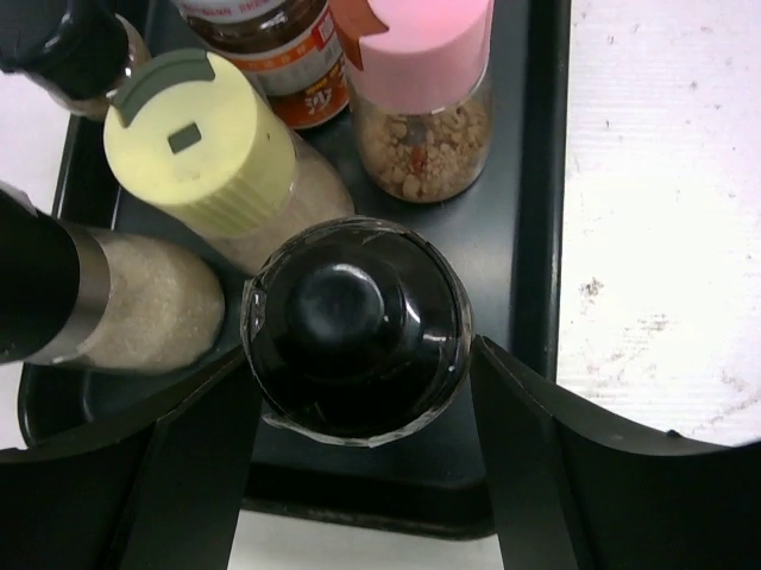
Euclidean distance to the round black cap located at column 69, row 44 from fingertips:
0.135 metres
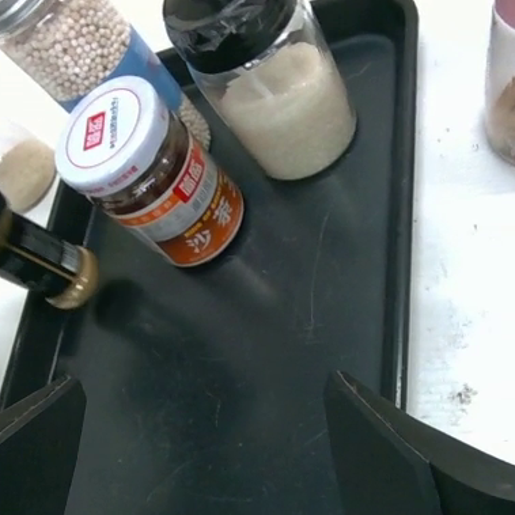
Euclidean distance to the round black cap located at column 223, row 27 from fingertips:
0.154 metres
